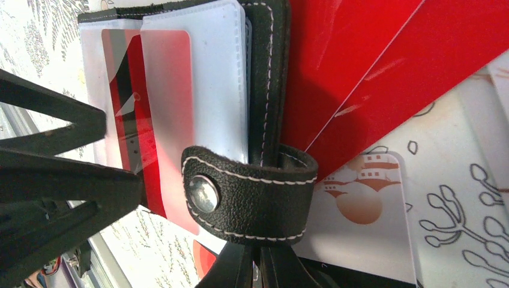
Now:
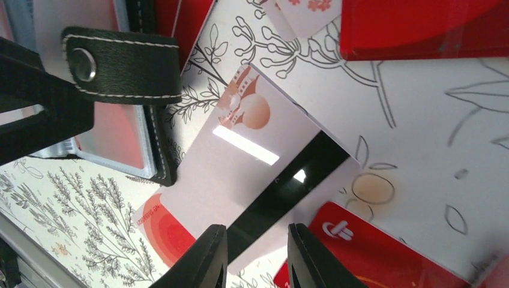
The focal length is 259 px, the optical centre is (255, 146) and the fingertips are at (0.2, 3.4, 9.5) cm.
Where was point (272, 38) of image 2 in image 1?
[500, 237]
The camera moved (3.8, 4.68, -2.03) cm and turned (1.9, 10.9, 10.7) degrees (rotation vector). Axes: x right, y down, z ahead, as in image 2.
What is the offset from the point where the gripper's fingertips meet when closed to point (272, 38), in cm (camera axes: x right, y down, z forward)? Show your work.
In image 1: (500, 237)
Lens distortion: small
Corrected for the turn = (500, 237) rotated by (-1.9, -10.9, -10.7) degrees = (433, 196)
Parallax in x = 433 - 272 = 161 px
Pixels from centre = 433 - 255 = 178 px
Depth = (focal length · move right - pixels from centre · move ahead) / parallax = (259 · 3.8 - 178 · (-2.03)) / 161 = (984.2 - (-361.34)) / 161 = 1345.54 / 161 = 8.4 cm
Right of the camera = (x - centre x) · depth / focal length = (272 - 255) · 8.4 / 259 = 0.6 cm
Down from the camera = (y - centre y) · depth / focal length = (38 - 146) · 8.4 / 259 = -3.5 cm
Offset = (right, down, depth) - fingertips = (0.6, -3.5, 8.4) - (0.2, 3.4, 9.5) = (0.4, -6.9, -1.1) cm
Between the fingers? no
